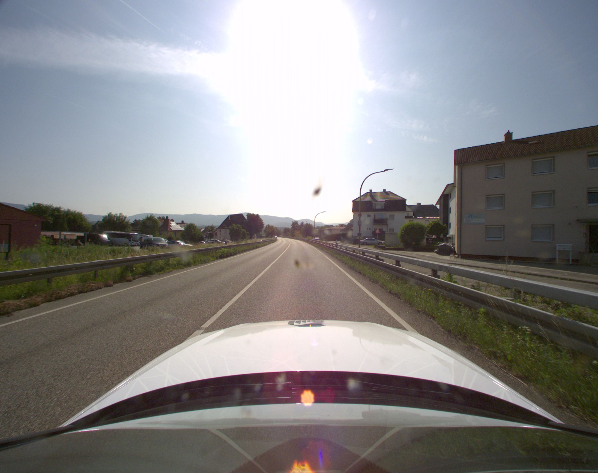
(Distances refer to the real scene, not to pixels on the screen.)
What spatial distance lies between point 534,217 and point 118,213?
76.1 metres

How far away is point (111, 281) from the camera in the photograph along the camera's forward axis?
755 centimetres

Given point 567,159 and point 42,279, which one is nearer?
point 42,279

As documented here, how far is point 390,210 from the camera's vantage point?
175 feet

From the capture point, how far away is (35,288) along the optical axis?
583cm

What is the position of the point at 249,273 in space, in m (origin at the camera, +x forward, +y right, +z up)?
(9.74, -2.33, -1.63)

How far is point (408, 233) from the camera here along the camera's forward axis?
3235cm

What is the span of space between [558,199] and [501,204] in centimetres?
328

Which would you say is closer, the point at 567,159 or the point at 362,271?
the point at 362,271

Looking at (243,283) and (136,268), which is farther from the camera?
(136,268)

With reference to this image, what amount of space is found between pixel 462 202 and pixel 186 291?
23121 mm

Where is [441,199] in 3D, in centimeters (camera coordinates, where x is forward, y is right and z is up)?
(4871, 3009, 765)

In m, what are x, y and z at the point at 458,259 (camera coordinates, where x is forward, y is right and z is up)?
(19.70, 13.67, -2.11)

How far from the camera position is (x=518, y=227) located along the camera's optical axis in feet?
60.4

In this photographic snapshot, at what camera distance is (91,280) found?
7.25 m

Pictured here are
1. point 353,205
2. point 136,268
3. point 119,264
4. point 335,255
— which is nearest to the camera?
point 119,264

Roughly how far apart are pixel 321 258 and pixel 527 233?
56.3 ft

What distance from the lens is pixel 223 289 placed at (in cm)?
666

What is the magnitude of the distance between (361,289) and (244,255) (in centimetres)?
1480

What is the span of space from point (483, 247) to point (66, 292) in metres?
26.1

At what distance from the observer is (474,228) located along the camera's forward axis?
2003 centimetres

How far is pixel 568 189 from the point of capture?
666 inches

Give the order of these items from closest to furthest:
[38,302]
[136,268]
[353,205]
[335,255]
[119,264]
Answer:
[38,302] → [119,264] → [136,268] → [335,255] → [353,205]
